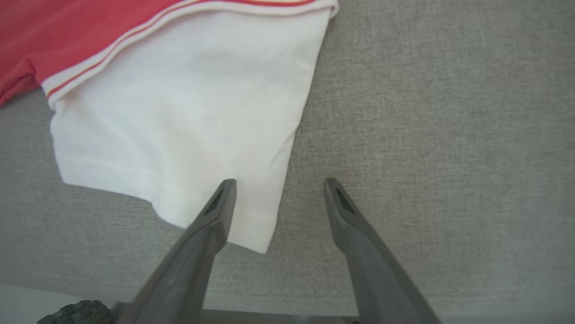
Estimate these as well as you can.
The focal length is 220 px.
Estimate how far from the lens the spot at <240, 151> is. Tell me briefly. Answer: 11.1 cm from the camera.
Where along the depth axis is the spot at <197, 134>, counting from the camera? Tell me briefly. Answer: 11.1 cm or so.
Give me the depth of the spot at <289, 108>. Tell me briefly. Answer: 10.5 cm, roughly.
The spot at <285, 236> — depth? Answer in a sentence. Answer: It's 12.0 cm away.
camera to the spot at <166, 162> distance pls
Answer in a sentence. Answer: Its depth is about 11.0 cm.
